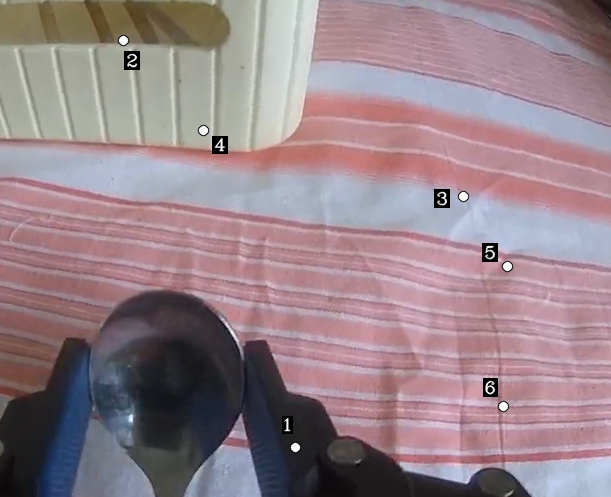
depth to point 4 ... 19.8cm.
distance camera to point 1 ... 8.4cm.
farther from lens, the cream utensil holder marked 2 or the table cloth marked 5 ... The table cloth.
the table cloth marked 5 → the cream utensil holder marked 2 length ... 17.0cm.
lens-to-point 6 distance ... 16.1cm.
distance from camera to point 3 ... 21.5cm.
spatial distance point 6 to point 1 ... 10.6cm.
